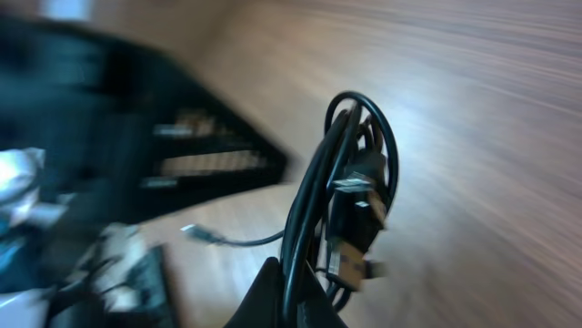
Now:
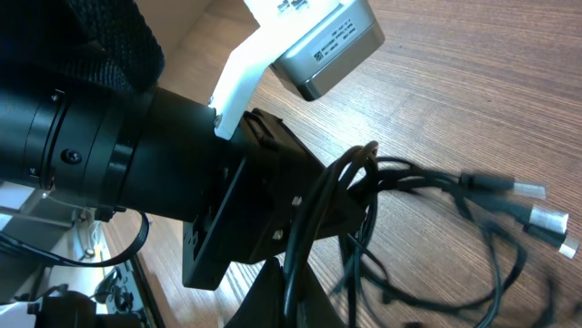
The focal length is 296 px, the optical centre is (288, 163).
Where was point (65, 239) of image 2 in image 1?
hidden
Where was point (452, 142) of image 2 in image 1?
[531, 151]
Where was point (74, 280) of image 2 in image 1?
[127, 252]
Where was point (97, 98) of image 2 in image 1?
moved
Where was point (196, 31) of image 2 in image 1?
[235, 14]
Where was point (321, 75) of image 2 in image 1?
moved
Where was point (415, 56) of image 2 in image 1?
[484, 37]
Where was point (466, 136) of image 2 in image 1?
[553, 143]
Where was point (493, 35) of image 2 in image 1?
out of view
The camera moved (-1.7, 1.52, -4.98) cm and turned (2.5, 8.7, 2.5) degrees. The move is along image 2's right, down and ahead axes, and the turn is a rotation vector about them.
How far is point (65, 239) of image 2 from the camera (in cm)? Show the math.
Match in image 1: hidden, so can't triangulate
Depth ≈ 218.9 cm
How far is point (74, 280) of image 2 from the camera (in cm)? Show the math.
Match in image 1: (127, 252)
Lens distortion: small
Corrected for the turn = (127, 252) rotated by (-2.5, -8.7, -2.5) degrees = (65, 285)
Disparity in x = 65 - 74 = -9 px, too small to triangulate
Depth ≈ 195.4 cm
